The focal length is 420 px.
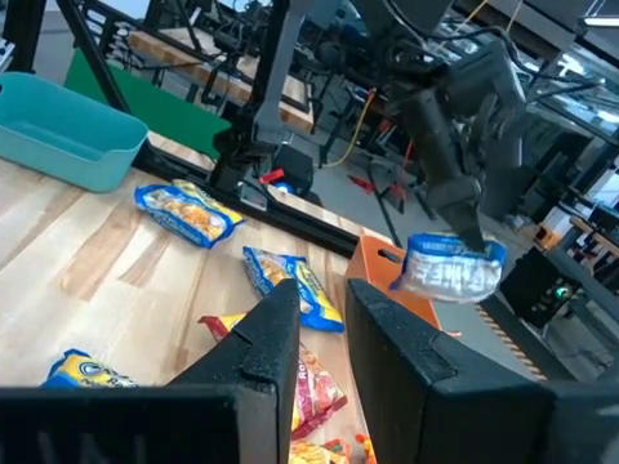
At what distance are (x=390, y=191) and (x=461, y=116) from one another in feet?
13.971

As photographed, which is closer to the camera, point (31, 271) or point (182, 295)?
point (31, 271)

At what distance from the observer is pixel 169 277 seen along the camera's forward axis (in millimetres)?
501

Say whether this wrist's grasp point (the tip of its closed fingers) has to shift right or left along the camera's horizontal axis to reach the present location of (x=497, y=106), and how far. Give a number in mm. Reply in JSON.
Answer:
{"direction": "right", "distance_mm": 198}

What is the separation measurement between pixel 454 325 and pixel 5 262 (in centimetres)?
275.6

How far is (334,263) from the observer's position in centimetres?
74.4

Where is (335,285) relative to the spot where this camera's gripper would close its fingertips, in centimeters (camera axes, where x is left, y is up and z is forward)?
(-3.6, -6.7, 56.9)

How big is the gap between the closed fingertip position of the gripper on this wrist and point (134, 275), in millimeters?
421

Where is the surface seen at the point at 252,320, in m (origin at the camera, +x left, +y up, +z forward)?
(0.011, -0.017, 0.080)

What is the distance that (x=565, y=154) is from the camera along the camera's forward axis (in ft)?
16.847

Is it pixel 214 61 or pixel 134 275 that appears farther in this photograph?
pixel 214 61

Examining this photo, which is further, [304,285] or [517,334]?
[517,334]

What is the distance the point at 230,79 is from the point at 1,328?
1524 millimetres

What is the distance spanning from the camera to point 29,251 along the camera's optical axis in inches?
16.72

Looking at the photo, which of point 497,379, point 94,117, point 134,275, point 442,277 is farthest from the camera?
point 94,117

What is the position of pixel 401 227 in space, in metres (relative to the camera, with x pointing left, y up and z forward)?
(-0.845, 0.042, 3.940)

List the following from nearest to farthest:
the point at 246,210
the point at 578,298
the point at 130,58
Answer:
1. the point at 246,210
2. the point at 130,58
3. the point at 578,298

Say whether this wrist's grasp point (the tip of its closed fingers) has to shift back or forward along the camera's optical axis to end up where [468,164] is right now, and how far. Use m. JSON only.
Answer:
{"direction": "forward", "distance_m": 0.382}

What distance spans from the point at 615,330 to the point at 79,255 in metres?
3.891

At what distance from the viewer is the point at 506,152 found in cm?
48.7

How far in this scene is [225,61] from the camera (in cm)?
174.1

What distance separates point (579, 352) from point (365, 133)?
2.881 meters

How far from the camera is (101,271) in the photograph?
0.453 meters

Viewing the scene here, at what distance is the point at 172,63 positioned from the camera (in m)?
1.676

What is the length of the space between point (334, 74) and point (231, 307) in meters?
4.321

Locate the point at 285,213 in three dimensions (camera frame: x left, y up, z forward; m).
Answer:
(0.045, 0.035, 0.783)

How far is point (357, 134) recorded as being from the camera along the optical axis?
4.482 m
